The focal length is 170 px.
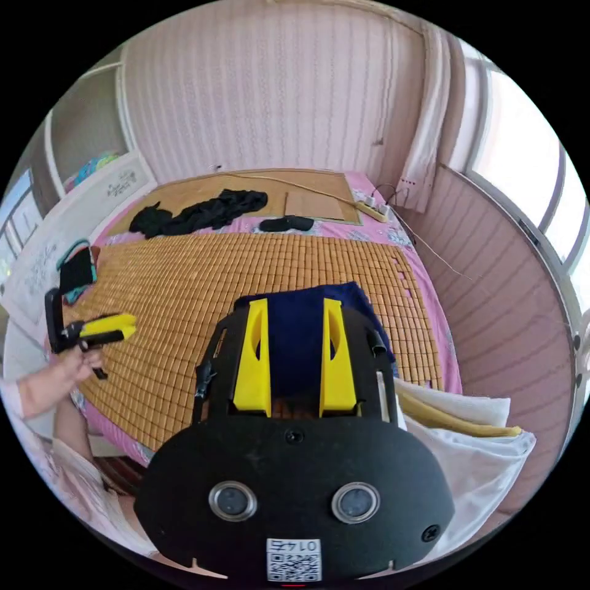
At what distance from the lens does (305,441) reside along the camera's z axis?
42 millimetres

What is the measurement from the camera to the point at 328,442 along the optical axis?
0.041 meters

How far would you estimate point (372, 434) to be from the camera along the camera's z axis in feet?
0.137
